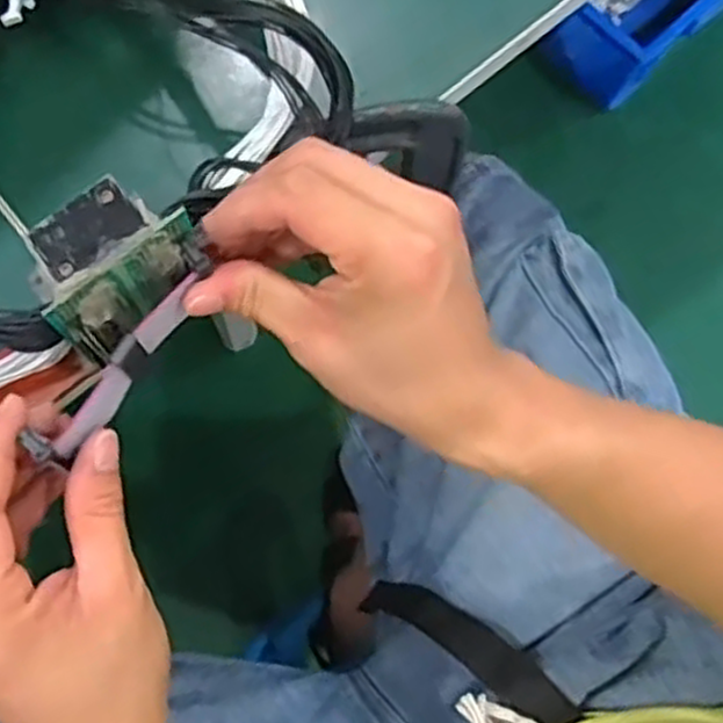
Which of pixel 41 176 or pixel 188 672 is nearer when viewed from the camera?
pixel 41 176

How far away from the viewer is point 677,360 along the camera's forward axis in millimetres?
1296

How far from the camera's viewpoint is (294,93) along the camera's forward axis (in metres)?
0.378

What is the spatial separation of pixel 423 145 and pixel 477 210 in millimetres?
206

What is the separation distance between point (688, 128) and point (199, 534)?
83.4cm

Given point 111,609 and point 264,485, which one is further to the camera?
point 264,485

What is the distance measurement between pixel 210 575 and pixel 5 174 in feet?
2.598

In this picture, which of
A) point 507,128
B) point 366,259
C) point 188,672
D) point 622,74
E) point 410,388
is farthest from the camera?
point 507,128

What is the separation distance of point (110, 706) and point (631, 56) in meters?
1.059

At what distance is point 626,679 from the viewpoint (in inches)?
18.58

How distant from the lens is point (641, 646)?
0.460m

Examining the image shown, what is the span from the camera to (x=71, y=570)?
1.039 ft

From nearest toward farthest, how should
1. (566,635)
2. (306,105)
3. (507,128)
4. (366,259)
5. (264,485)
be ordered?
(366,259)
(306,105)
(566,635)
(264,485)
(507,128)

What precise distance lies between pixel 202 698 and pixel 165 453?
0.580 m

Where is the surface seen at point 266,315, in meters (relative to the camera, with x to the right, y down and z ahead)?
(-0.037, -0.018, 0.333)

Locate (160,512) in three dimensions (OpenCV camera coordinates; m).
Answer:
(-0.259, 0.194, 1.111)

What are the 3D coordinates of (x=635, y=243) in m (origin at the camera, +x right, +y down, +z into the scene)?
(0.377, -0.166, 1.258)

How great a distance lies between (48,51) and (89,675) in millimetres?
289

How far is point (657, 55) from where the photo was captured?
1147 millimetres

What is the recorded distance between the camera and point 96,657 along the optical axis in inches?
11.86

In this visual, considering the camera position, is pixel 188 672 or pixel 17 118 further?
pixel 188 672

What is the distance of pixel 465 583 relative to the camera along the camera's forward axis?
1.681ft

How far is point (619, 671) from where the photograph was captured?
1.484 ft
